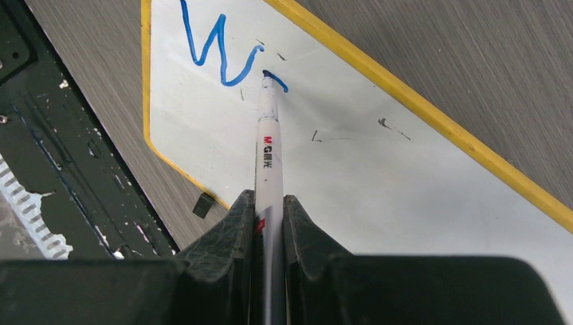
<question>Depth check: is the spot at pixel (539, 176) in front of the whiteboard at (389, 180) from the camera's point of view? (Y/N)</question>
<answer>N</answer>
<question>The white marker at (268, 152) — depth, in mm? Answer in a sentence.</question>
<answer>The camera sees the white marker at (268, 152) at a depth of 129 mm.</answer>
<question>Between the spot at pixel (175, 249) and the spot at pixel (464, 200), which is at greater depth? Answer in a sentence.</question>
<answer>Comparing the spot at pixel (175, 249) with the spot at pixel (464, 200), the object at greater depth is the spot at pixel (175, 249).</answer>
<question>Please determine whether the spot at pixel (134, 116) is closer to the camera than the spot at pixel (506, 243). (Y/N)</question>
<answer>N</answer>
